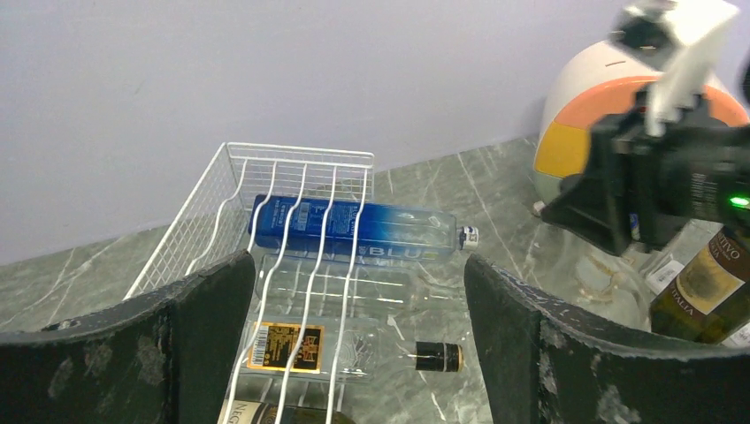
What advance is still needed to bring the fingertips level with the gold label @ x=715, y=274? [centimetres]
around 11.6 cm

What advance is still needed to bring the fingertips level with the bottle @ x=404, y=233? [centimetres]
around 22.3 cm

The bottle @ x=404, y=233 sideways from the fingers: how far? [centimetres]
right: 4.5 cm

